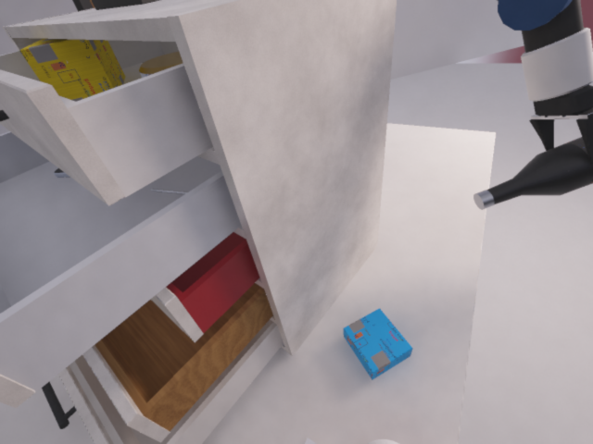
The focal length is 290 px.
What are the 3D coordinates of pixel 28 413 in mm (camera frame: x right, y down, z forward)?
(-435, 310, 469)

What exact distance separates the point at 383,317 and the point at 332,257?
0.436 ft

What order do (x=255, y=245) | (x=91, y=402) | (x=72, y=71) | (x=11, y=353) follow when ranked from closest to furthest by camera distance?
(x=11, y=353) < (x=255, y=245) < (x=72, y=71) < (x=91, y=402)

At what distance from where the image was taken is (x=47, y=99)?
15.2cm

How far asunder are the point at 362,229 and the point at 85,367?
51.1 cm

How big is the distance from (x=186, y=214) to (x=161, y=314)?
276 millimetres

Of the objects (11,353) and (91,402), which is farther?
(91,402)

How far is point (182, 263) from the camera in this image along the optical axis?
0.26 m

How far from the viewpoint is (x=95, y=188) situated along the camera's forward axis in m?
0.18

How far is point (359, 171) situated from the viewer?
1.405 ft

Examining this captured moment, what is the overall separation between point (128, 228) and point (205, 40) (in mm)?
224

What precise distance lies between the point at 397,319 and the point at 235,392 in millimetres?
286

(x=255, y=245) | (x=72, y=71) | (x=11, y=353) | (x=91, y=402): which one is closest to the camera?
(x=11, y=353)

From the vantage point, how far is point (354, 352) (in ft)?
1.54

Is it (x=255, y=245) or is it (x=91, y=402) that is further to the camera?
(x=91, y=402)

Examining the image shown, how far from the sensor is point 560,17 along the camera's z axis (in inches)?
15.07

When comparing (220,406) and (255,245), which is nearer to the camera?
(255,245)

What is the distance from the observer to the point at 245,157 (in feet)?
0.81

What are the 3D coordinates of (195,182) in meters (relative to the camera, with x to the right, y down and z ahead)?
(-0.131, -0.051, 0.373)

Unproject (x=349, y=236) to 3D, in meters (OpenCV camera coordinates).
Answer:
(0.090, 0.024, 0.489)

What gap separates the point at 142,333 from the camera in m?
0.43

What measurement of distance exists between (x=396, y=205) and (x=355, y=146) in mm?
373

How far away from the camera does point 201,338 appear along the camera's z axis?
1.344 ft
